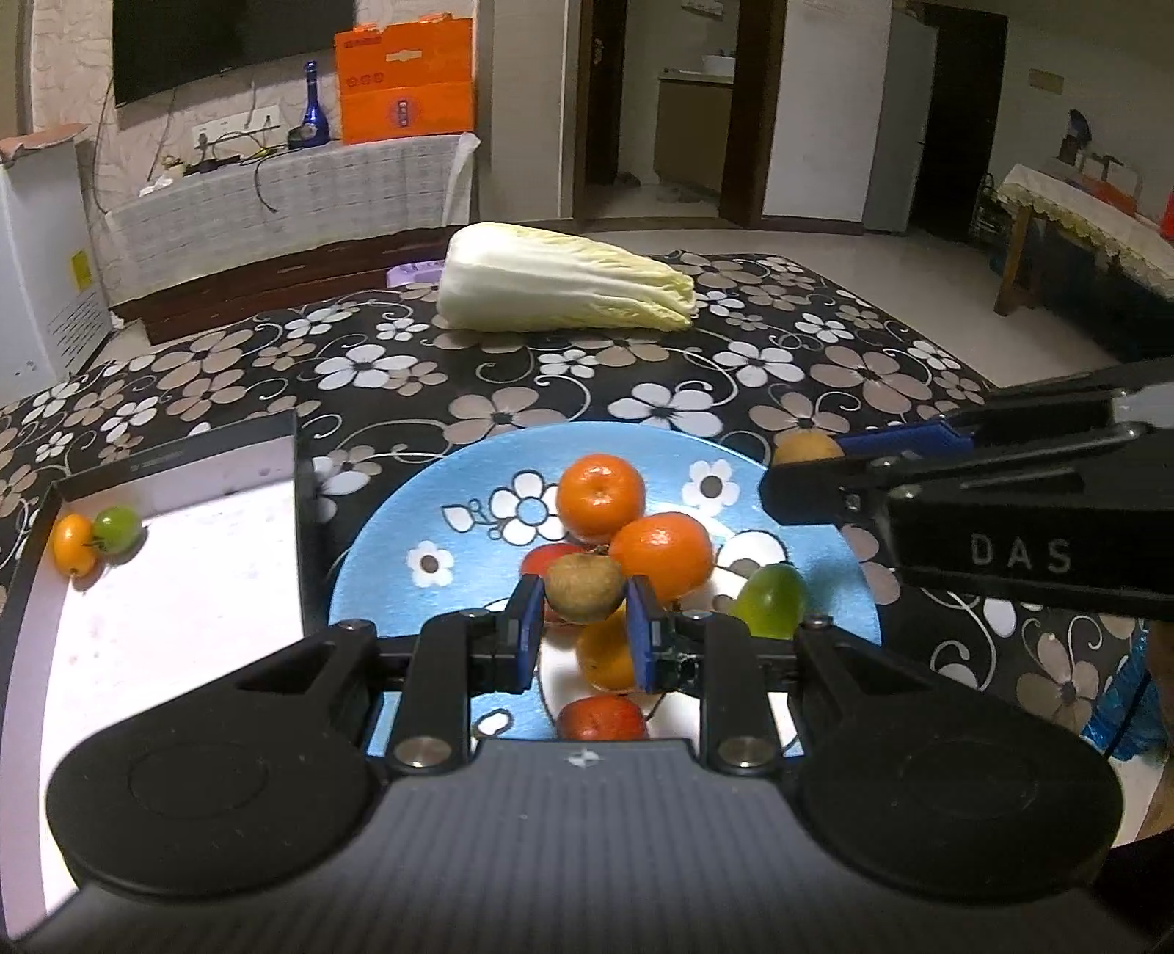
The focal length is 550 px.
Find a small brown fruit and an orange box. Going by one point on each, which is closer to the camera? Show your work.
Small brown fruit: pixel (585, 584), depth ≈ 15.0 cm
Orange box: pixel (434, 107), depth ≈ 135.7 cm
Comparison: 15.0 < 135.7
Closer to the camera: small brown fruit
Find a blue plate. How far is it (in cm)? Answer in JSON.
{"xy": [446, 544], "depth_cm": 23.7}
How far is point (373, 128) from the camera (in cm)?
135.1
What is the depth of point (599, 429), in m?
0.272
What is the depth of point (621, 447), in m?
0.271
